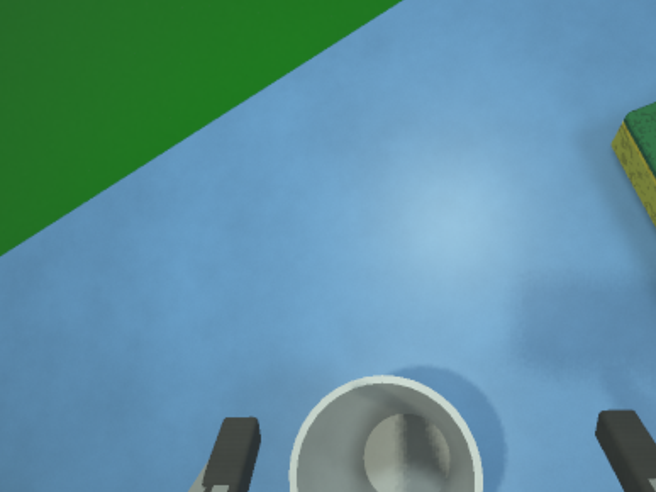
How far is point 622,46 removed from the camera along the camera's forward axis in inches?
13.05

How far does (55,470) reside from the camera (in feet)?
1.108

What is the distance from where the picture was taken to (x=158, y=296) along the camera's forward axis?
14.04 inches

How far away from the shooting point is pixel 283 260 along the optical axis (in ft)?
1.126

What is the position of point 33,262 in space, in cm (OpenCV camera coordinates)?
(-20.0, 1.2, 38.8)

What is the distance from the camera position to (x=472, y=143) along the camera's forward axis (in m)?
0.336

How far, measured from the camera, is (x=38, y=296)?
1.241 feet

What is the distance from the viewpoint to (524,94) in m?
0.338

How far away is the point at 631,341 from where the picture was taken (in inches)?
11.04

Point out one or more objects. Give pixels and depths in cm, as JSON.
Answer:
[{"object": "cup", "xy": [385, 479], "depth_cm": 28.6}]
